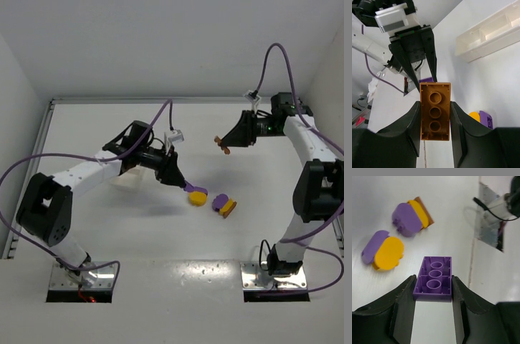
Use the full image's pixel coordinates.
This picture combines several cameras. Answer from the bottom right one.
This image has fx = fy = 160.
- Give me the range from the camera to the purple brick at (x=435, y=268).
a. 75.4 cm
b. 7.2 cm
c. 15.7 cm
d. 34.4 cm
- c
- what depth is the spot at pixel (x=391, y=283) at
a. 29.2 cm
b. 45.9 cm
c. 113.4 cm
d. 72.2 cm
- a
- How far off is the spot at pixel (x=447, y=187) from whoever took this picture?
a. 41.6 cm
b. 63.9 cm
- a
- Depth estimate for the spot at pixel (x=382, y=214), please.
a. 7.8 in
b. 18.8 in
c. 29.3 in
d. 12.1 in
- d
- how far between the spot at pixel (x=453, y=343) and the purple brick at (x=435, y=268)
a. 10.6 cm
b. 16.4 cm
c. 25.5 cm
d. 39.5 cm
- c
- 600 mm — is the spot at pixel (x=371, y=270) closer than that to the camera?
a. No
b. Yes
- b
